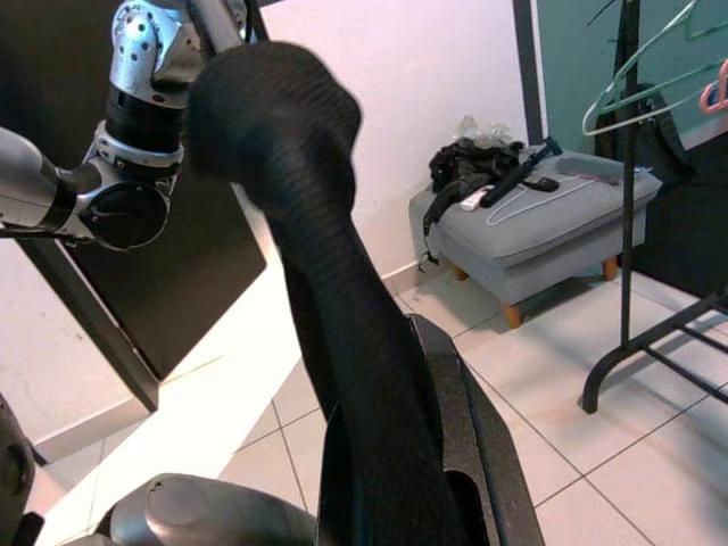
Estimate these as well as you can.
point x=544, y=208 range from camera - 1142 millimeters
point x=556, y=420 range from camera - 1015 millimeters
point x=592, y=499 range from camera - 869 millimeters
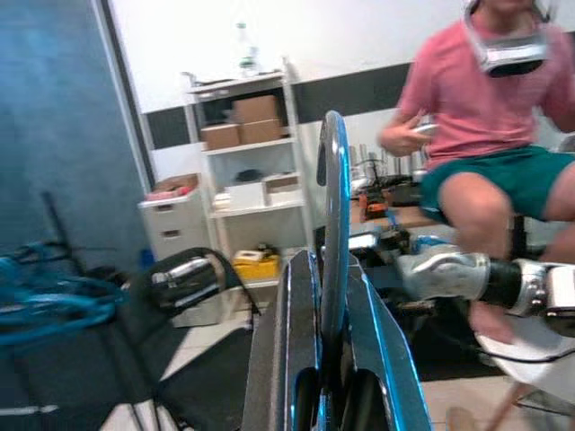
point x=483, y=285 range from camera - 439 millimeters
point x=359, y=403 range from camera - 64 millimeters
point x=396, y=289 range from camera - 432 millimeters
